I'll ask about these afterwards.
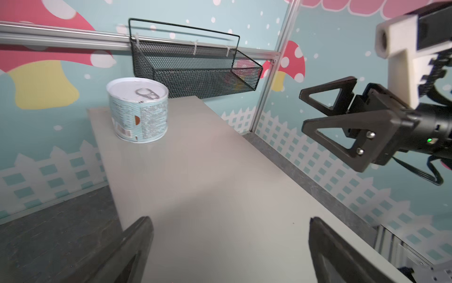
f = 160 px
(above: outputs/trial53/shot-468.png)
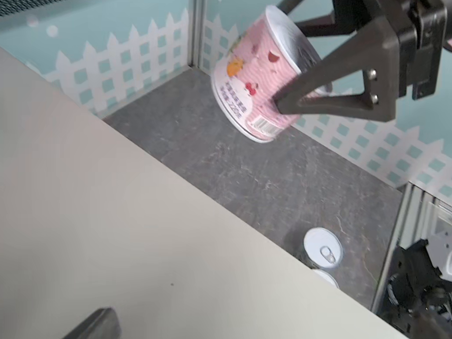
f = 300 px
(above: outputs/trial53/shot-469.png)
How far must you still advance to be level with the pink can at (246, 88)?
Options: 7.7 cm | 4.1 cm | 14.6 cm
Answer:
14.6 cm
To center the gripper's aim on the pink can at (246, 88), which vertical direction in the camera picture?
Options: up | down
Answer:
up
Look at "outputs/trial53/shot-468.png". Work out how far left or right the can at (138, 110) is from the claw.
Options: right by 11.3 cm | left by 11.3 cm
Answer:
left by 11.3 cm
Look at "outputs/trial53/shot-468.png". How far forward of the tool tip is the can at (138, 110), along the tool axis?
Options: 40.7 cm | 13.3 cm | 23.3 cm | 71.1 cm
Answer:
13.3 cm
